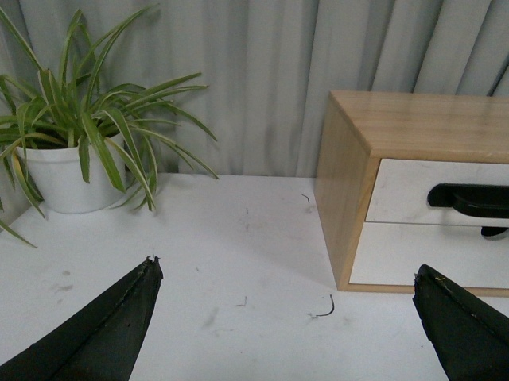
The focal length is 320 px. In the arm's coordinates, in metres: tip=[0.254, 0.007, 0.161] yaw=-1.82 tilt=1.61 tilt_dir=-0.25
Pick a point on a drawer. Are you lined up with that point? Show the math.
Drawer: at (403, 184)
Where the gripper would land if it went straight down: below the image
Error right in the image ≈ 0.154 m
Error up in the image ≈ 0.225 m
Image right, in the arm's axes = (cos(yaw), sin(yaw)) = (cos(-1.82), sin(-1.82)) = (-0.247, -0.969)
Image up, in the arm's axes = (-sin(yaw), cos(yaw)) = (0.969, -0.247)
Move = error right × image right + error up × image up = 0.154 × (-0.247, -0.969) + 0.225 × (0.969, -0.247) = (0.180, -0.205) m
Goal = tip + move = (0.254, 0.007) + (0.180, -0.205) = (0.434, -0.198) m
Distance to move = √(0.180² + (-0.205)²) = 0.273 m
Lined up (within 0.02 m)? 0.273 ≥ 0.02, so no
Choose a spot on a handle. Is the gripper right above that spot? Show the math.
Handle: at (474, 200)
Where the gripper would land if it went straight down: below the image
Error right in the image ≈ 0.221 m
Error up in the image ≈ 0.204 m
Image right, in the arm's axes = (cos(yaw), sin(yaw)) = (cos(-1.82), sin(-1.82)) = (-0.247, -0.969)
Image up, in the arm's axes = (-sin(yaw), cos(yaw)) = (0.969, -0.247)
Move = error right × image right + error up × image up = 0.221 × (-0.247, -0.969) + 0.204 × (0.969, -0.247) = (0.143, -0.265) m
Goal = tip + move = (0.254, 0.007) + (0.143, -0.265) = (0.397, -0.258) m
Distance to move = √(0.143² + (-0.265)²) = 0.301 m
Lined up (within 0.02 m)? 0.301 ≥ 0.02, so no
